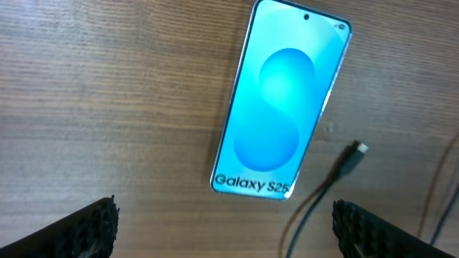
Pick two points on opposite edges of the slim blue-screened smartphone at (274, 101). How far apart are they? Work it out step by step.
Physical span: about 7.0 cm
Endpoints: (233, 91), (321, 113)
Apparent span = sqrt((321 - 233)^2 + (113 - 91)^2) = 91 px
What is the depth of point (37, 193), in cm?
17.7
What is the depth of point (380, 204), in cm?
23.4
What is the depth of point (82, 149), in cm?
17.0
